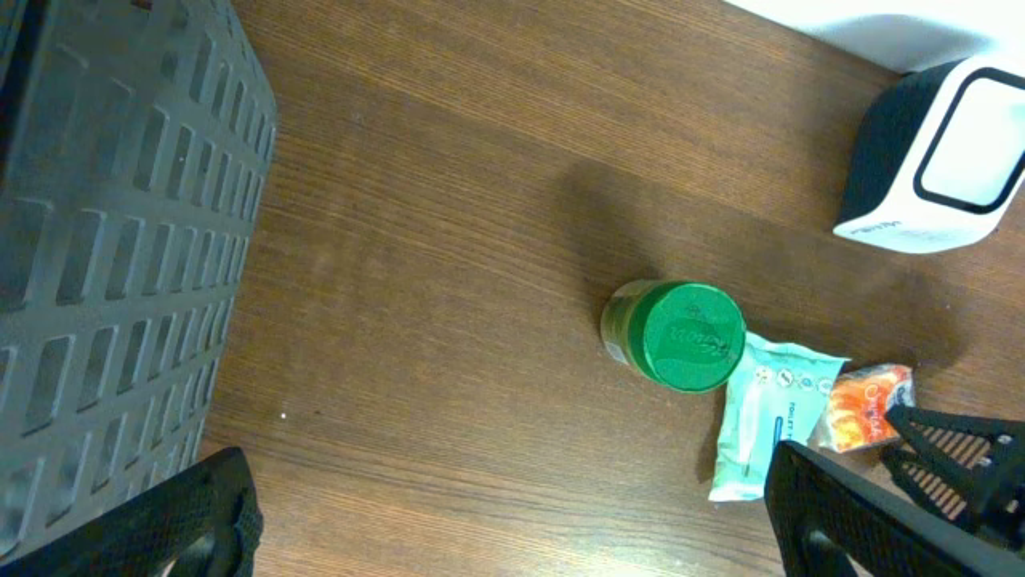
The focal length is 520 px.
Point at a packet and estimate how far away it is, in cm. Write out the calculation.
Location: (785, 375)
Edge pixels: (735, 500), (798, 345)
Size in the image = sqrt((798 - 735)^2 + (500 - 345)^2) = 167 px
Real size ≈ 12.7 cm
Distance = focal length * real size / size in the image = 520 * 12.7 / 167 = 39.5 cm
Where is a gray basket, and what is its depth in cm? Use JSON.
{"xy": [140, 127], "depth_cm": 16.3}
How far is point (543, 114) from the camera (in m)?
0.379
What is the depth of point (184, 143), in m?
0.199
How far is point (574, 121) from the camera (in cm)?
38.3
